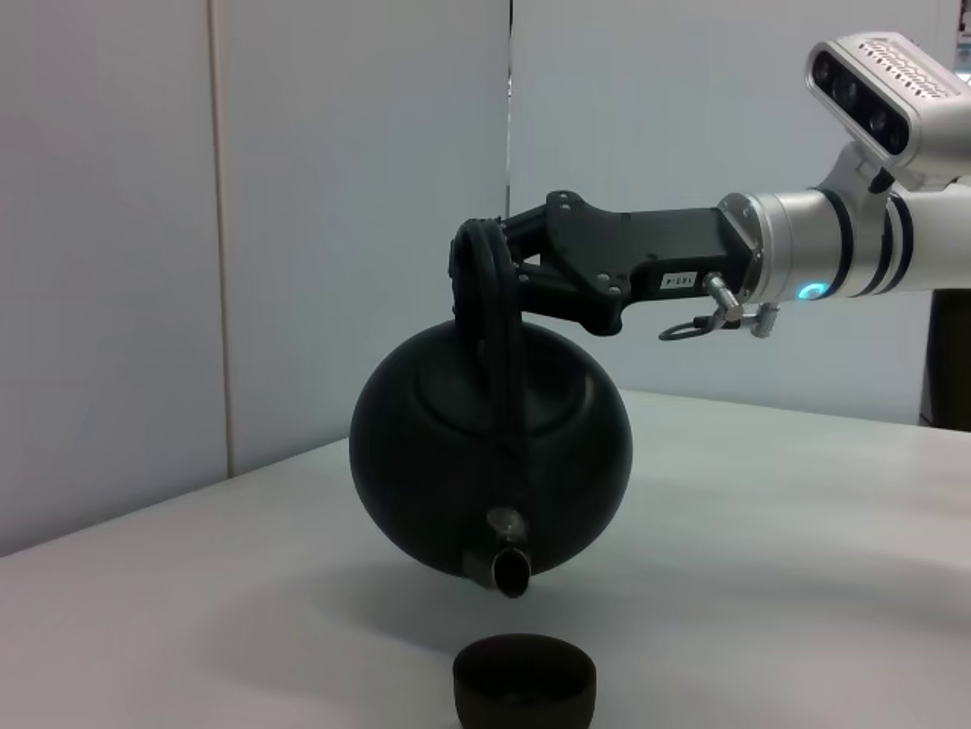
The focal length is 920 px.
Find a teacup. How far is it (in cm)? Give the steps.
Location: (524, 679)
Edge pixels: (454, 681), (595, 681)
Apparent span = 595 − 454 = 141 px
Real span ≈ 4.9 cm
Depth = focal length × real span / apparent span = 920 × 4.9 / 141 = 32.0 cm
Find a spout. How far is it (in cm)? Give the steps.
Location: (504, 565)
Edge pixels: (497, 549), (497, 590)
Apparent span = 590 − 549 = 41 px
Real span ≈ 1.5 cm
Depth = focal length × real span / apparent span = 920 × 1.5 / 41 = 33.7 cm
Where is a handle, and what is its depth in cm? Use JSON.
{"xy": [489, 296], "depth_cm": 36.2}
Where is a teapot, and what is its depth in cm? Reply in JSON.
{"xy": [489, 447], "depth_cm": 36.1}
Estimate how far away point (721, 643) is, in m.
0.413
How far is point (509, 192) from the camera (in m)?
0.958
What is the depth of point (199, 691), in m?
0.374
